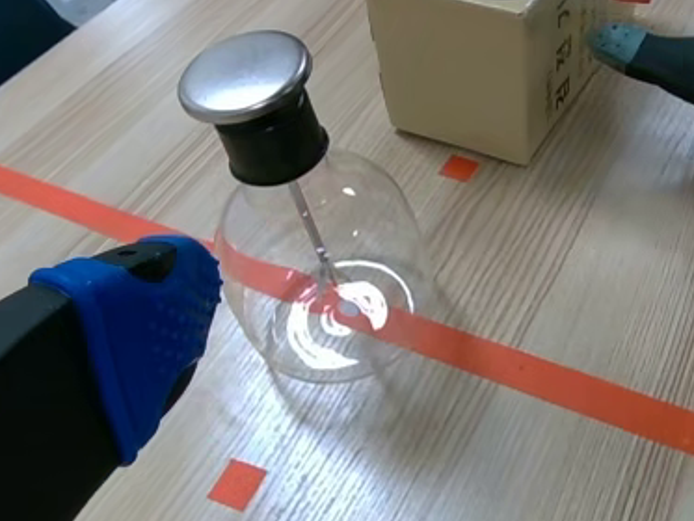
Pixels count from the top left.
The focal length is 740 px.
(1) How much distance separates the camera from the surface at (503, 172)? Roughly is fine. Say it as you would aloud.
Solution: Four hundred twenty millimetres
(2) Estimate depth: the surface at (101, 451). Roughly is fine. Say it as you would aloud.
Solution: Ninety-six millimetres
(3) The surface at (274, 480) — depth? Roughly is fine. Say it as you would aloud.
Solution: Three hundred twenty-nine millimetres
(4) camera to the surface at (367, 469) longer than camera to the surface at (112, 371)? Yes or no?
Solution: Yes
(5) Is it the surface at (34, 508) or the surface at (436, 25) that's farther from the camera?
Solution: The surface at (436, 25)
